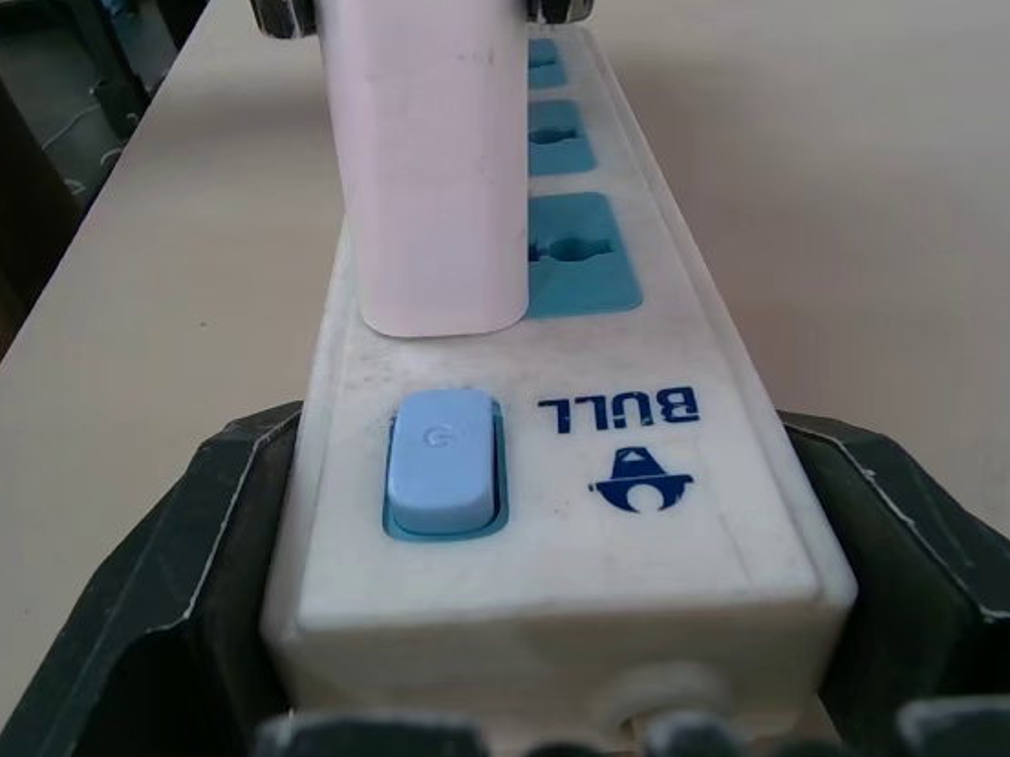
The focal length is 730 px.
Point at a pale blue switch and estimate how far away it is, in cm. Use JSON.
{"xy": [441, 492], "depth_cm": 7.0}
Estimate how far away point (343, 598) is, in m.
0.065
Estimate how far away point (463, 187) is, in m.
0.081
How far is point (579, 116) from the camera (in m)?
0.145
